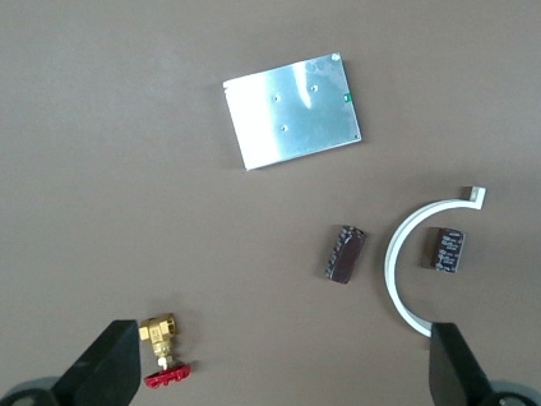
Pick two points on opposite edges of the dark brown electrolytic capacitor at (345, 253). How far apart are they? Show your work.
Real span ~ 6.2 cm
Endpoints: (335, 280), (355, 229)
Apparent span = sqrt((355 - 335)**2 + (280 - 229)**2) = 55 px
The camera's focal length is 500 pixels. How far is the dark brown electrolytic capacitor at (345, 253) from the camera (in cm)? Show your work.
Distance = focal length * real span / apparent span = 500 * 6.2 / 55 = 56.4 cm
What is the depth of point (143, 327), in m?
0.57
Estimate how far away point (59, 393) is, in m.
0.12
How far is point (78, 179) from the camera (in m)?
0.57
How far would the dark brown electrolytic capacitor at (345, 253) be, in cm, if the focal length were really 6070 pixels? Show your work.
Distance = focal length * real span / apparent span = 6070 * 6.2 / 55 = 684.3 cm
